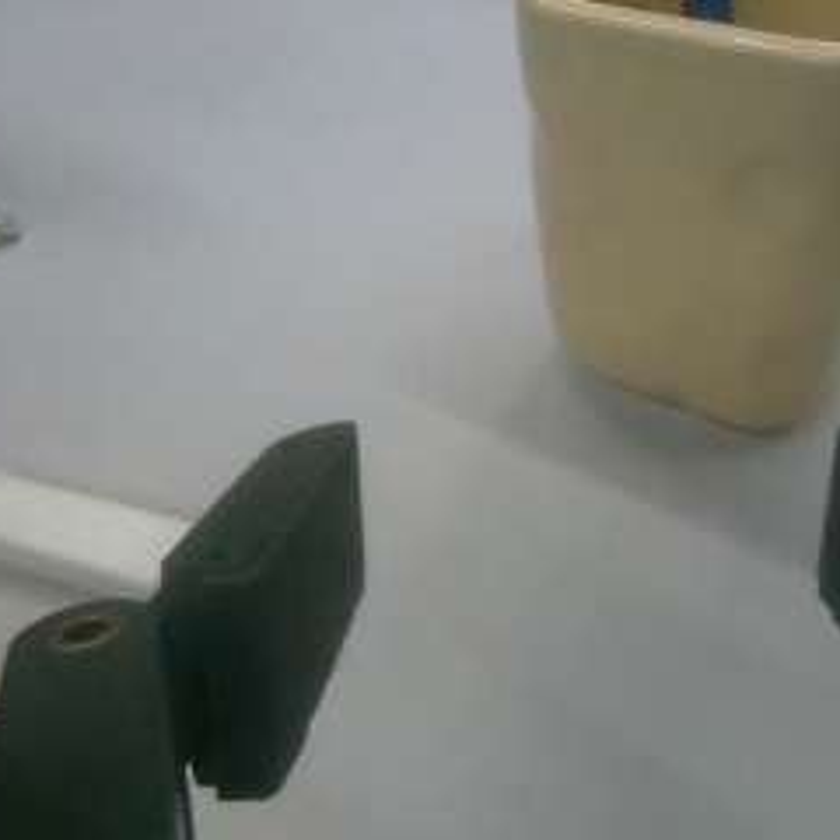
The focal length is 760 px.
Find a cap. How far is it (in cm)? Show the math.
Pixel: (26, 519)
Edge pixels: (20, 571), (44, 483)
Apparent size = √((44 - 20)² + (571 - 483)²) = 91 px
True size ≈ 2.4 cm
Depth = focal length × true size / apparent size = 760 × 2.4 / 91 = 20.0 cm
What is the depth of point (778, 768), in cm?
16.3
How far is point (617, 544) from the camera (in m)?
0.200
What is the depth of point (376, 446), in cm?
22.8
